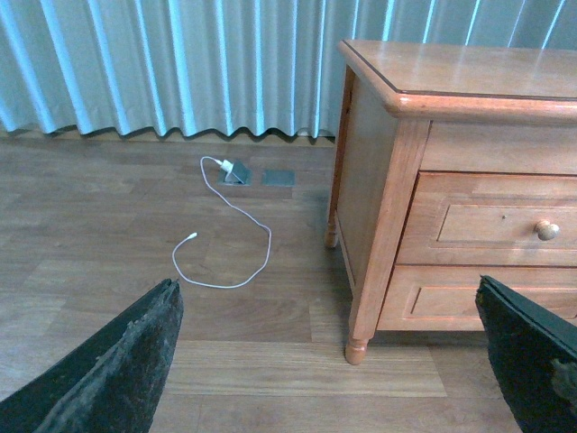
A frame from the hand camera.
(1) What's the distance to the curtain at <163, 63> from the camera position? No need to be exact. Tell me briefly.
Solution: The curtain at <163, 63> is at a depth of 1410 mm.
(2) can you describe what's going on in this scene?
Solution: a white cable with a plug-like end lies loosely on a greyish wood-look floor, near a floor outlet. a wooden cabinet with drawers stands on the right, and a light blue curtain hangs across the back. two dark gripper fingers show at the bottom corners.
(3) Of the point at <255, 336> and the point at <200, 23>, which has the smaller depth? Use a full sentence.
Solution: Of the point at <255, 336> and the point at <200, 23>, the shallower in depth is the point at <255, 336>.
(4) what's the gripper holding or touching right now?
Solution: nothing, it looks empty
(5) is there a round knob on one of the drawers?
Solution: yes, one of the drawers has a round knob.
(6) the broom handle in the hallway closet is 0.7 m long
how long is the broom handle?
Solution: 0.7 m
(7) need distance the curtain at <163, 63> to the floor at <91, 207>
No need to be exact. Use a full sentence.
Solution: The distance of the curtain at <163, 63> from the floor at <91, 207> is about 657 mm.
